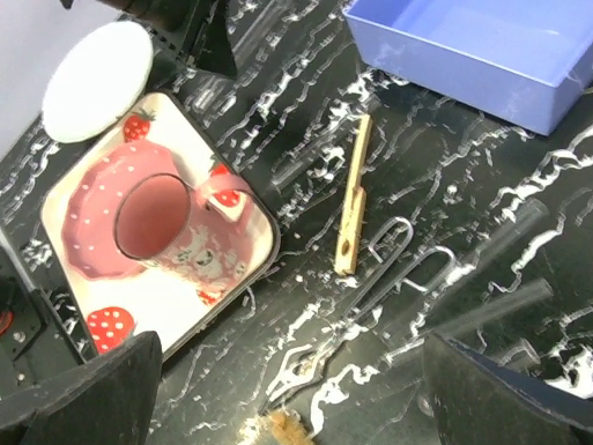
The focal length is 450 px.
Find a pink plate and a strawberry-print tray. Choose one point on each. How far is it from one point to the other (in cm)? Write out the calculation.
Pink plate: at (91, 253), depth ≈ 59.0 cm
Strawberry-print tray: at (141, 299), depth ≈ 54.4 cm
Difference in the image plane ≈ 10.0 cm
Depth difference = 59.0 - 54.4 = 4.6 cm
Total distance = sqrt(difference in the image plane^2 + depth difference^2) = sqrt(10.0^2 + 4.6^2) = 11.0 cm
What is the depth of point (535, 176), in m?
0.41
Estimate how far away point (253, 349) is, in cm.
46.9
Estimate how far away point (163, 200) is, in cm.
44.8
